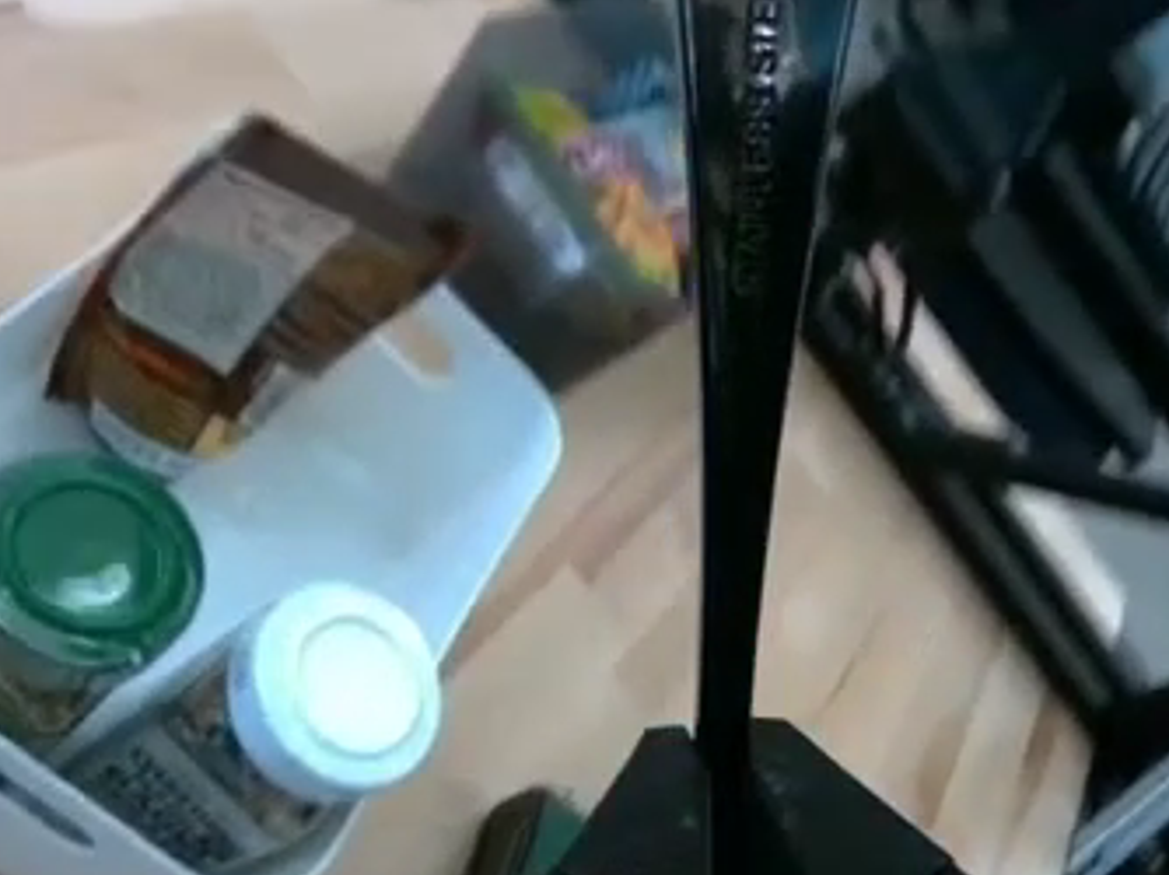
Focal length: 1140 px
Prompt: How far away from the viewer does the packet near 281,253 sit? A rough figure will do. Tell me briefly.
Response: Around 302 mm.

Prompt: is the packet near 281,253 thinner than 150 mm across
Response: Yes

